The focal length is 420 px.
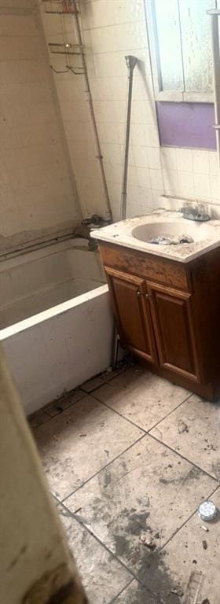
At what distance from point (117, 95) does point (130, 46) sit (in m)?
0.26

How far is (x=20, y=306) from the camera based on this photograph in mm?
2930

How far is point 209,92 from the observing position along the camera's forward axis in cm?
182

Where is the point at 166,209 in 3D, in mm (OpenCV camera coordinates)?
(318, -515, 2328)

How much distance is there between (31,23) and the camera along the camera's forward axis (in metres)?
2.55

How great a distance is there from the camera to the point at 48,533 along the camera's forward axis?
0.34 metres

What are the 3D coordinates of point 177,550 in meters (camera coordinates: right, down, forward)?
(0.24, 0.87, 1.46)

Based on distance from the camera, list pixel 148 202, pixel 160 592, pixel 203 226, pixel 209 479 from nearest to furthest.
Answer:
pixel 160 592 → pixel 209 479 → pixel 203 226 → pixel 148 202

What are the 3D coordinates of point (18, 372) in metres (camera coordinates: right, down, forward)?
(-0.45, 0.35, 2.06)

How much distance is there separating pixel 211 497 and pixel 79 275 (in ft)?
6.09

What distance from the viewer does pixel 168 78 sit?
6.56ft

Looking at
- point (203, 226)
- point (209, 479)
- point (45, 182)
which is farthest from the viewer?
point (45, 182)

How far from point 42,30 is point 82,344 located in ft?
6.45

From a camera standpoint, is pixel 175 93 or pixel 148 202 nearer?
pixel 175 93

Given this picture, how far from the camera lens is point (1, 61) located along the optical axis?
2508 mm

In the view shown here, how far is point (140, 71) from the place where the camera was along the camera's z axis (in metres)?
2.12

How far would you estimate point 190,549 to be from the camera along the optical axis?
1.46 m

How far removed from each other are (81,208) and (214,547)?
2306 mm

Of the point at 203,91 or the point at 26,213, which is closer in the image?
the point at 203,91

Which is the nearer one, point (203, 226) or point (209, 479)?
point (209, 479)

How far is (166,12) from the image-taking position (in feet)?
6.13

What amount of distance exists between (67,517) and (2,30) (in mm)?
2618

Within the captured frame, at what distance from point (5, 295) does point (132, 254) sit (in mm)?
1217
